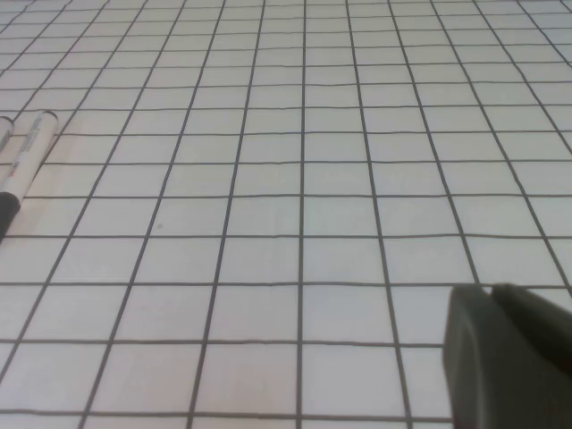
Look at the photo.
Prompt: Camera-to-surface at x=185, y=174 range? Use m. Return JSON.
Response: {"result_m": 0.386}

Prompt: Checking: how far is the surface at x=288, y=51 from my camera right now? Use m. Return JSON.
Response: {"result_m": 0.538}

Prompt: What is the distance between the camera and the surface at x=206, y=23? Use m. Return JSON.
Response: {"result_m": 0.601}

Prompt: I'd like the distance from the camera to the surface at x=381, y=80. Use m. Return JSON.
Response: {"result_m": 0.482}

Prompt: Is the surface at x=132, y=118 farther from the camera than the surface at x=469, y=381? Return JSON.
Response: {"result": true}

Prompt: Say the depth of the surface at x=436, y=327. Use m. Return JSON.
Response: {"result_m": 0.276}

